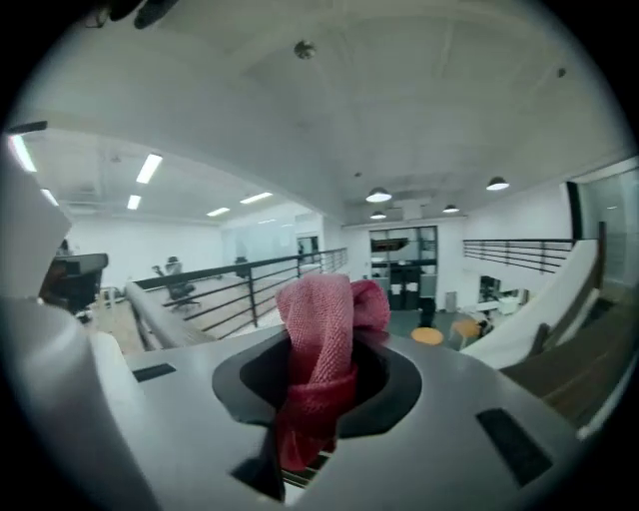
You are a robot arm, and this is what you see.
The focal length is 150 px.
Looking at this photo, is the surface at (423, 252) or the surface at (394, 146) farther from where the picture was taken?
The surface at (423, 252)
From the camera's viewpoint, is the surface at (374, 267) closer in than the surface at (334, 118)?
No
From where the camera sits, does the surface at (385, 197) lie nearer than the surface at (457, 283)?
Yes
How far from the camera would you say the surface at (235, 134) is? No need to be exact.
Approximately 143 centimetres
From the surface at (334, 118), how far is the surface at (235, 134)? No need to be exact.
Approximately 199 centimetres
